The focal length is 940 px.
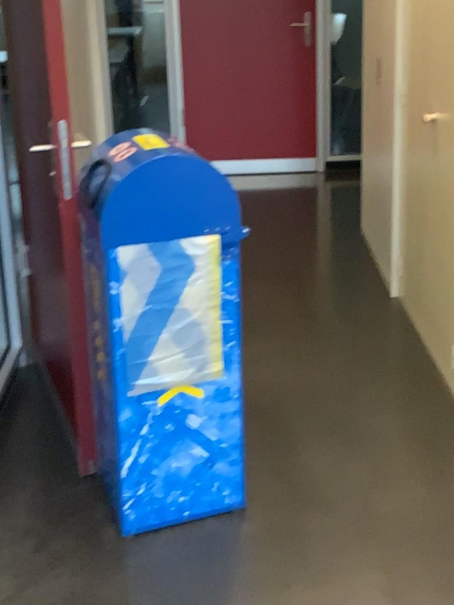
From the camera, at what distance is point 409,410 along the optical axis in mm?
3345

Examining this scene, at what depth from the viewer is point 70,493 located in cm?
294

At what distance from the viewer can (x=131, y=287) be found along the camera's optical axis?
250 cm

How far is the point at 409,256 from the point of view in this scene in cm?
382

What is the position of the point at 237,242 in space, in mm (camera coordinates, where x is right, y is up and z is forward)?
(40, 224, 3537)

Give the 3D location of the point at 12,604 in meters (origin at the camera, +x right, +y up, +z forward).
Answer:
(-0.53, -0.75, 2.49)

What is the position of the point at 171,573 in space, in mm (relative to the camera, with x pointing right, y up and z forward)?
(-142, -706, 2581)

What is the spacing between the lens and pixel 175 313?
8.39 feet

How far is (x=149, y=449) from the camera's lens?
271 centimetres

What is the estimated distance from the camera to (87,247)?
2676 millimetres

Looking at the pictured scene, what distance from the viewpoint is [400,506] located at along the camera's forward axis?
2.80 metres

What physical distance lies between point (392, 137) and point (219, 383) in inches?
75.1

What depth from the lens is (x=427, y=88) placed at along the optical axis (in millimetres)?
3487
